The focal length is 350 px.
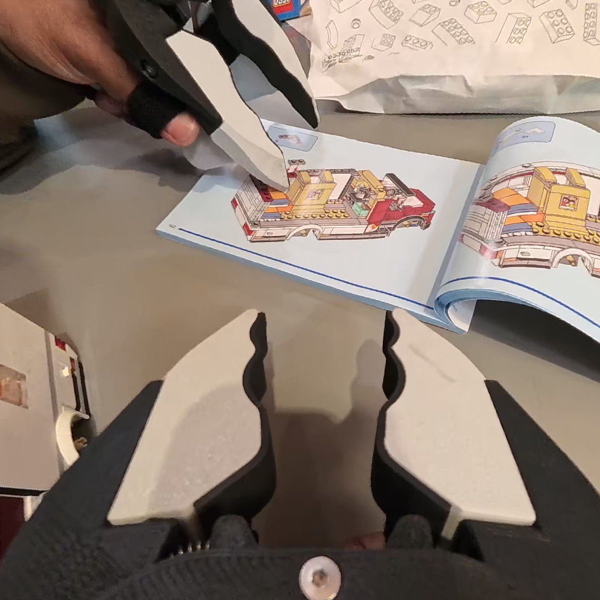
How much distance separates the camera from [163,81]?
190mm

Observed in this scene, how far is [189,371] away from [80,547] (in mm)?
46

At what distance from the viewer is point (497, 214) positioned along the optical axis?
0.168 meters

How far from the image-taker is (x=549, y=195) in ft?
0.545

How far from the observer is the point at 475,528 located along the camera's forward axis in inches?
2.12

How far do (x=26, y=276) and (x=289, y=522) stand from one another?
219mm

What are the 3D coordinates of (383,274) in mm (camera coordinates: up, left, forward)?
(13, -49, 199)

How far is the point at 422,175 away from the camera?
0.789 feet

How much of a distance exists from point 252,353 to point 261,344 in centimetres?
1.9

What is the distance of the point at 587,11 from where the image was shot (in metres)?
0.240

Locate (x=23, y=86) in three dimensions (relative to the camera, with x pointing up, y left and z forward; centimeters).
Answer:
(12.7, 16.5, 24.6)

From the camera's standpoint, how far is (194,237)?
0.766 ft

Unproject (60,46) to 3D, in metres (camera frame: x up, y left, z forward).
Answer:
(0.128, 0.121, 0.209)

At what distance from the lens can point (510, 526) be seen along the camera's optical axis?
5.4 centimetres

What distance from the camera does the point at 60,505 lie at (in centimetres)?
6.3
